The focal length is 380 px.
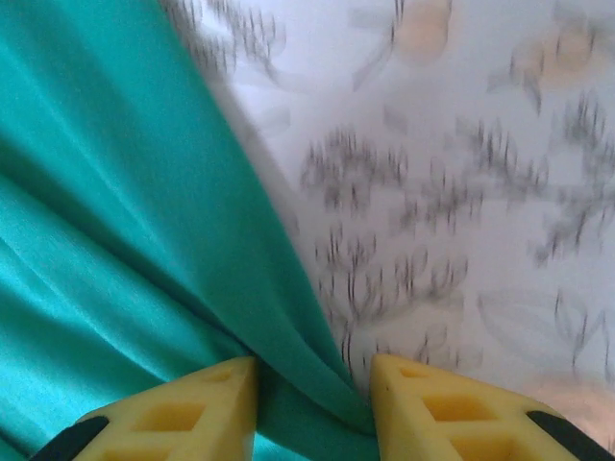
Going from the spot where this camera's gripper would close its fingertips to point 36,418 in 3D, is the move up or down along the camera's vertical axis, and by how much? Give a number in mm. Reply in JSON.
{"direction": "down", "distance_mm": 18}

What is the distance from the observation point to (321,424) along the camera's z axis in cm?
9.2

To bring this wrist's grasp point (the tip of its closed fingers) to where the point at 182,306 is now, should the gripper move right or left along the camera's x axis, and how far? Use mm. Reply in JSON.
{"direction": "left", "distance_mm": 33}

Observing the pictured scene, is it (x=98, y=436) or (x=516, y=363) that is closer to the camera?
(x=98, y=436)

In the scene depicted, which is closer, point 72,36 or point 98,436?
point 98,436

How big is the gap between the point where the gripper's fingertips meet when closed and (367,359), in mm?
13

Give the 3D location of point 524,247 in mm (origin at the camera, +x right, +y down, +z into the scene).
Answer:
(48, 4, 83)

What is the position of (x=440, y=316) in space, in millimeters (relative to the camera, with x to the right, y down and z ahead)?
(31, 20, 89)

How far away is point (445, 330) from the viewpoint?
0.293 feet

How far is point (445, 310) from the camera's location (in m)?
0.088

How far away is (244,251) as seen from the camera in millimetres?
86

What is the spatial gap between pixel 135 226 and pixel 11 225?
0.032 metres

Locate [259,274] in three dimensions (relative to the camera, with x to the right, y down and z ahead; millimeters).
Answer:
(-12, 10, 87)

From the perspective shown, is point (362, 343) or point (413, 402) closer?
point (413, 402)

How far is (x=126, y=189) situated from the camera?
0.085 meters

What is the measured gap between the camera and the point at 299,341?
0.288ft

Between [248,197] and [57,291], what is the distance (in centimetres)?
5.5

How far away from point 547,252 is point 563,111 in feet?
0.098

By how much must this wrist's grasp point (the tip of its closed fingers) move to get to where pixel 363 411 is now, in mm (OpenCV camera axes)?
(12, 8, -3)

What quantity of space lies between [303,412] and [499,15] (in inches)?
3.87

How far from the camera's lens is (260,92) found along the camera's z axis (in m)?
0.083

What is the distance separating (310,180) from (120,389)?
0.075 meters

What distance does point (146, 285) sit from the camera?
9.1 centimetres

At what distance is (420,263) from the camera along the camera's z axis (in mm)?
87

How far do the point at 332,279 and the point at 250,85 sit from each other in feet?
0.157
